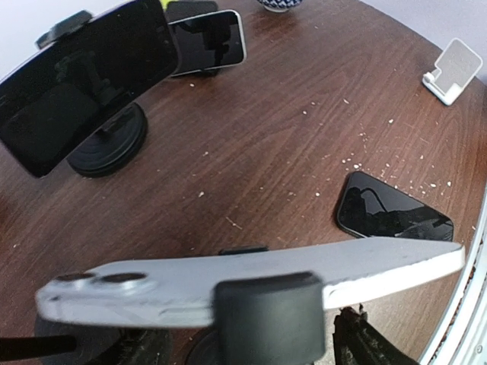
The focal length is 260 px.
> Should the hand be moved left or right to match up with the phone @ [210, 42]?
left
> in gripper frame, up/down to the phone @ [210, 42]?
138 millimeters up
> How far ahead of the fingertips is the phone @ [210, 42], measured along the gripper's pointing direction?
263 millimeters
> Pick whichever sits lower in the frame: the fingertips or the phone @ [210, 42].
the fingertips
